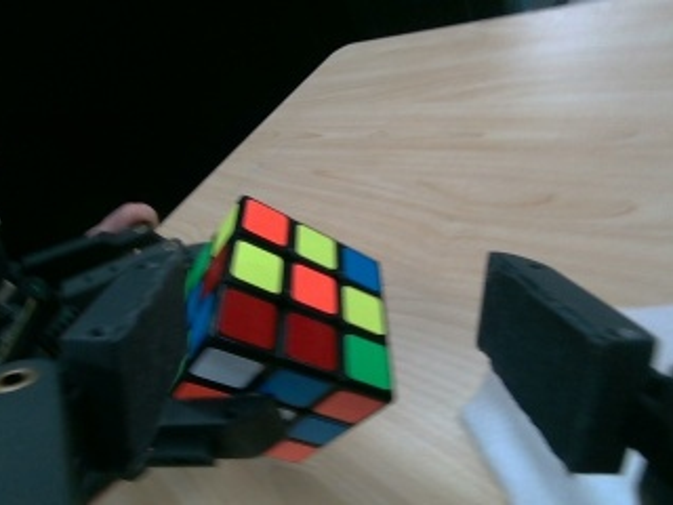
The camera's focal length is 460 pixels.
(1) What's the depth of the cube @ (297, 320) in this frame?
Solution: Its depth is about 13.3 cm.
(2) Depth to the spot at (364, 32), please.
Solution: 137.4 cm, roughly.
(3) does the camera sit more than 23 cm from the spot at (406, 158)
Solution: yes
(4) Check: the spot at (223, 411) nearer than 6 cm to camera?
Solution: no
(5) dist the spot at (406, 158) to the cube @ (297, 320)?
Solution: It comes to 28.1 cm.
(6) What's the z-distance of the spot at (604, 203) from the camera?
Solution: I'd estimate 27.5 cm.
